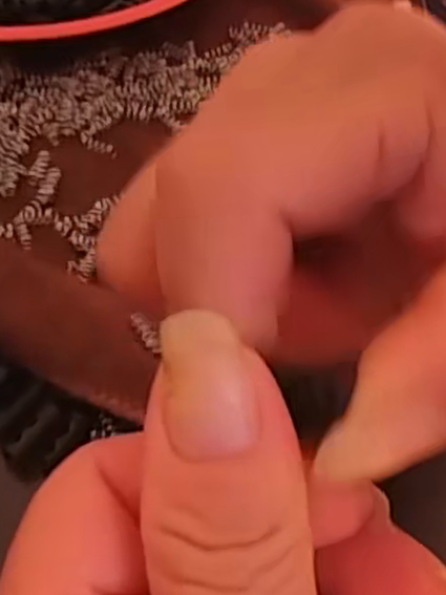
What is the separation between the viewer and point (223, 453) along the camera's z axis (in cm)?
11.0

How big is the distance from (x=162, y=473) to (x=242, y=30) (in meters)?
0.257

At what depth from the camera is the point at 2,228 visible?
0.263 meters

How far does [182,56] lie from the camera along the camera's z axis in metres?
0.319

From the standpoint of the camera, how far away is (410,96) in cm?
12.3

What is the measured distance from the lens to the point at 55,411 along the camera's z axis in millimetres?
223

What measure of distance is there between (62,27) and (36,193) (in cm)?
6.7

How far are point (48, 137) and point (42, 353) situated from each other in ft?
0.345

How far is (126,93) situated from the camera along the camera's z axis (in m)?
0.304

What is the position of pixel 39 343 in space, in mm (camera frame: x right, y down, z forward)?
(-51, 13, 222)

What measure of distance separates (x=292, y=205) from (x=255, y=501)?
43 mm

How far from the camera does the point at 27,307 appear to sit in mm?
225

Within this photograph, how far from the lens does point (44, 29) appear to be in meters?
0.291

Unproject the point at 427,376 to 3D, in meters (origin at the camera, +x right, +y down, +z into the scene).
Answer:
(0.031, 0.012, 0.117)

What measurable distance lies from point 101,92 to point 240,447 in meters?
0.223

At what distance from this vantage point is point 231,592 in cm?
10.4

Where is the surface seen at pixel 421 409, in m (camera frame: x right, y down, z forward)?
(0.030, 0.017, 0.117)
